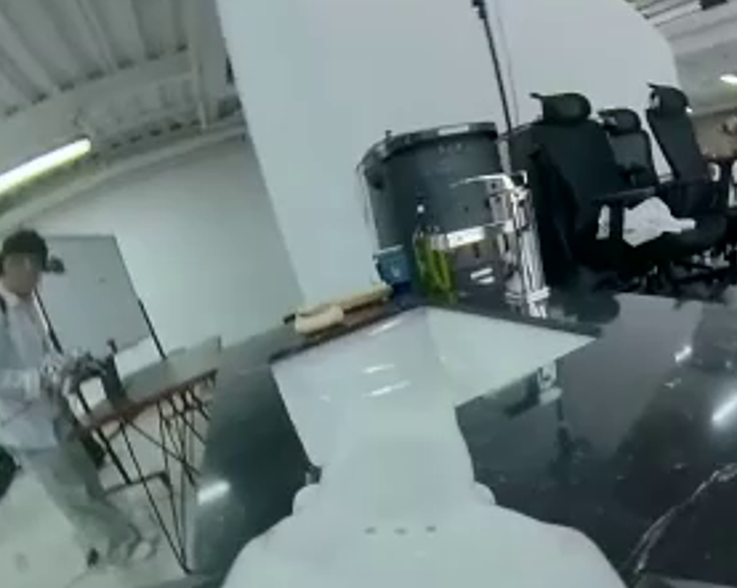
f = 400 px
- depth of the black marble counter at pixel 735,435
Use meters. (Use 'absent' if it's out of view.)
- approx. 0.16 metres
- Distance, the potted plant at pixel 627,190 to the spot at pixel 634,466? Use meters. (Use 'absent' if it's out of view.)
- absent
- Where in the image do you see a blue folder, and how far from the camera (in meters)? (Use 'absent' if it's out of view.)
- absent
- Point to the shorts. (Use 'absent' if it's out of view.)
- absent
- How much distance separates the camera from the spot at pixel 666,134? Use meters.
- approx. 1.69 metres
